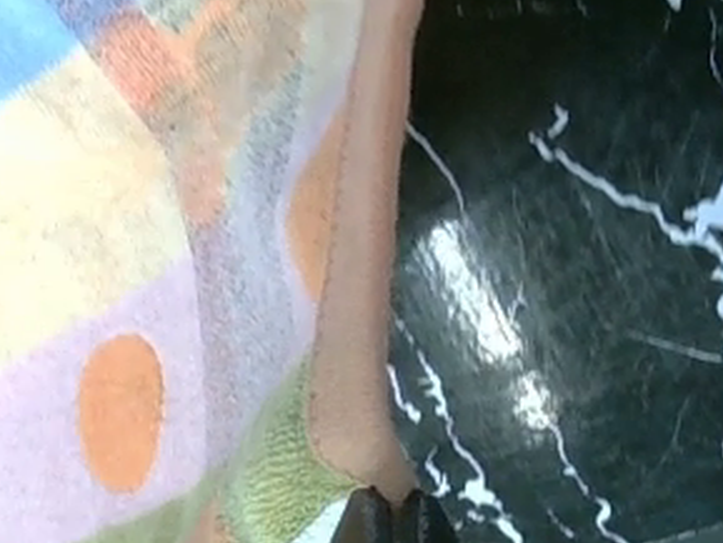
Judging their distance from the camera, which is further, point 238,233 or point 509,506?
point 509,506

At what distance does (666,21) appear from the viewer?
0.697 feet

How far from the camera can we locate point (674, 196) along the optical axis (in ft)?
0.74

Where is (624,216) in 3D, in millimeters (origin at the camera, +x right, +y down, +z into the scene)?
(62, -13, 233)

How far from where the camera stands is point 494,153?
236mm

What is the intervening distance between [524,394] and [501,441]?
0.02m

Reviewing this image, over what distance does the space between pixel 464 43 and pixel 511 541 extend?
0.14 metres

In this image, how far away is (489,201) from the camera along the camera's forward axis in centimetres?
24.2

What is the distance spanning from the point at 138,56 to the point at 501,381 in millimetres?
123

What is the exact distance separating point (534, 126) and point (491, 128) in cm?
1.0

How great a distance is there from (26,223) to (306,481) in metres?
0.16

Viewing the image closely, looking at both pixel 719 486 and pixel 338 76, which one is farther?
pixel 719 486

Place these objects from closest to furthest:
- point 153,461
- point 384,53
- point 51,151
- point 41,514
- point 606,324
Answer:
point 384,53 → point 606,324 → point 51,151 → point 153,461 → point 41,514

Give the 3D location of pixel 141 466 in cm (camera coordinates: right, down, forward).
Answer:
(-6.5, 5.8, 29.0)

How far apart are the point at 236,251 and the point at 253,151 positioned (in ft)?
0.09

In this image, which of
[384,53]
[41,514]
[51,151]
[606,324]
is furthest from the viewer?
[41,514]

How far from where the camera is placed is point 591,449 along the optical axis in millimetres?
262

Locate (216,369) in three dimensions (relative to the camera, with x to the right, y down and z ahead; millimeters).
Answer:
(-39, 27, 267)

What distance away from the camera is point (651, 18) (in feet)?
0.70

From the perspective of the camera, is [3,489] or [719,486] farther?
[3,489]

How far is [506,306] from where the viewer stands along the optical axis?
25.2 cm

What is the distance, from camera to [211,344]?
0.870ft

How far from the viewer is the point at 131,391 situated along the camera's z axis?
0.28 meters
